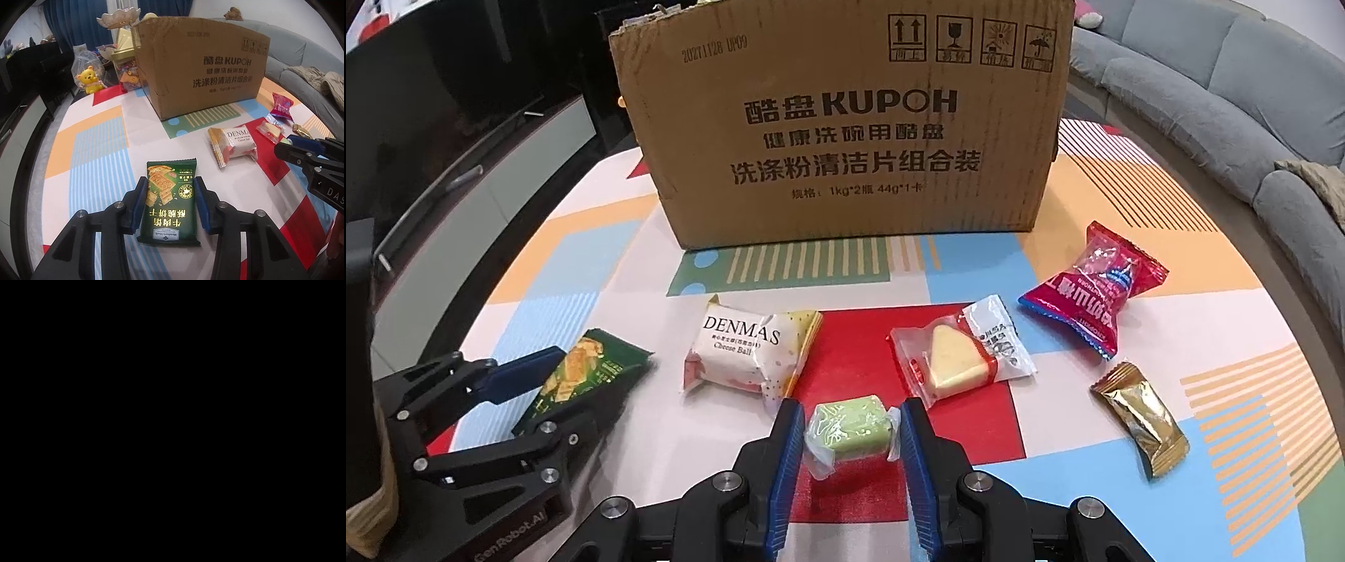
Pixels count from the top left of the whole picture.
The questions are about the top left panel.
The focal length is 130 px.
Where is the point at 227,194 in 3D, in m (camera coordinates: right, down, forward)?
(0.059, 0.050, 0.123)

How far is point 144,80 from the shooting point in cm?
21.9

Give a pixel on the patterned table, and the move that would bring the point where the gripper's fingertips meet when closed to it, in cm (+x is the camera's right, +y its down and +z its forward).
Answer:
(90, 150), offset (-12.3, -2.8, 4.7)

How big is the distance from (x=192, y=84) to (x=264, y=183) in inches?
6.28

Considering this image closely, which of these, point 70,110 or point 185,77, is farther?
point 70,110

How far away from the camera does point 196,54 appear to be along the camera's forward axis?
0.14 m

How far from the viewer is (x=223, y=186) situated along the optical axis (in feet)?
0.42

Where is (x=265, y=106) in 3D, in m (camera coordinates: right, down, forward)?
(0.204, -0.085, 0.222)

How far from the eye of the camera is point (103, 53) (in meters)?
0.33

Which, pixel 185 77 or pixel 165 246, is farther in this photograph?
pixel 185 77

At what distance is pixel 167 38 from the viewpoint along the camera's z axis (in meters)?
0.11

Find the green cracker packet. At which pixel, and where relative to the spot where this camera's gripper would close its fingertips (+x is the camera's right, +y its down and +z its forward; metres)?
(170, 200), offset (0.000, 0.012, -0.023)

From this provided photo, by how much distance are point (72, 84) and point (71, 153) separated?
6.846 ft

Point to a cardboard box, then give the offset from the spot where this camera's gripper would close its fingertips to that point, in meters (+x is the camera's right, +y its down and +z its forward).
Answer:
[200,71], offset (0.041, -0.136, 0.025)

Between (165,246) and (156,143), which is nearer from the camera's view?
(165,246)

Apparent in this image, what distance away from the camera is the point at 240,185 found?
12.7 cm

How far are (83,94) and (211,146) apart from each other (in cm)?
41.0

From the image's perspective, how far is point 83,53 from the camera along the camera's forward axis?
0.32m

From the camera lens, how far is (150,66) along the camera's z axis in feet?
0.48

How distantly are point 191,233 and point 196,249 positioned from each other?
0.02 m
